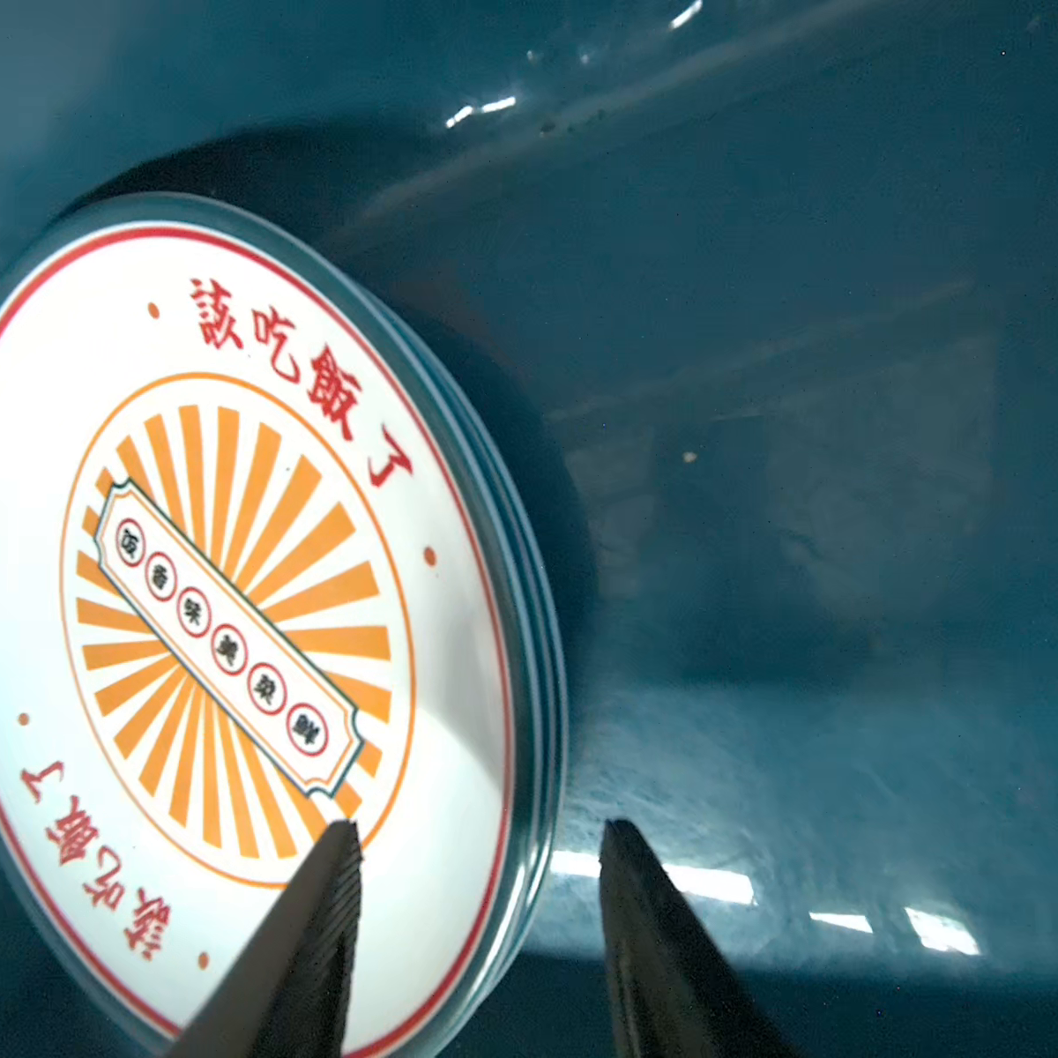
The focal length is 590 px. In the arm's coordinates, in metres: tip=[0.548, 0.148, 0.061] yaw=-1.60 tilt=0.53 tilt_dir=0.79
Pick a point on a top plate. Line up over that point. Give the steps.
Top plate: pixel (219, 595)
Going straight down, the gripper lands at: (482, 836)
Error right in the picture ≈ -0.070 m
Error up in the picture ≈ 0.028 m
Picture right, in the arm's axes = (cos(yaw), sin(yaw)) = (cos(-1.60), sin(-1.60)) = (-0.029, -1.000)
Picture up, in the arm's axes = (-sin(yaw), cos(yaw)) = (1.000, -0.029)
Move = error right × picture right + error up × picture up = -0.070 × (-0.029, -1.000) + 0.028 × (1.000, -0.029) = (0.030, 0.069) m
Target = tip + move = (0.548, 0.148) + (0.030, 0.069) = (0.578, 0.217) m
Distance to move = √(0.030² + 0.069²) = 0.075 m
Already lined up (within 0.02 m)? 0.075 ≥ 0.02, so no
